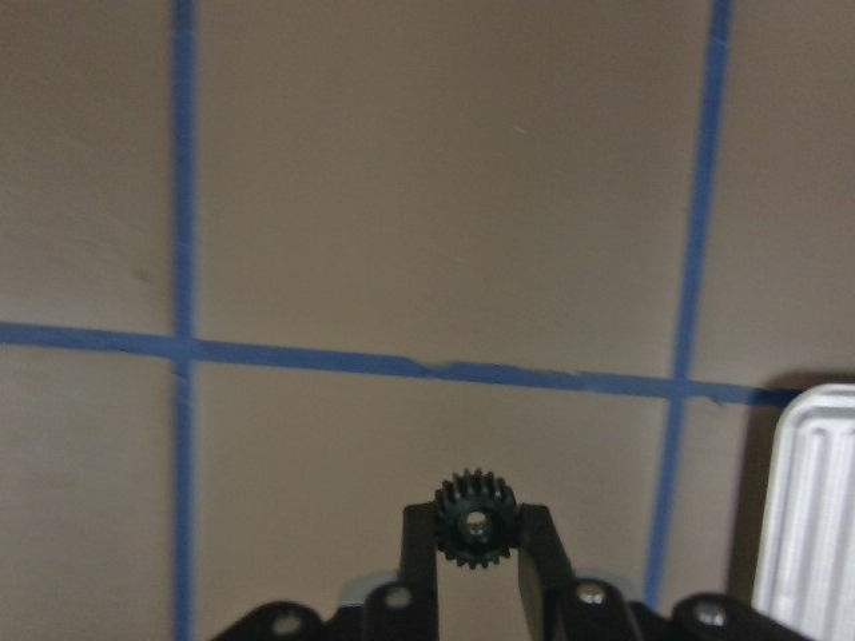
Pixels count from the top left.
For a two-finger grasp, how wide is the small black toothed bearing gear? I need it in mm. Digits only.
21
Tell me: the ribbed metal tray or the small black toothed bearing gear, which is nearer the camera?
small black toothed bearing gear
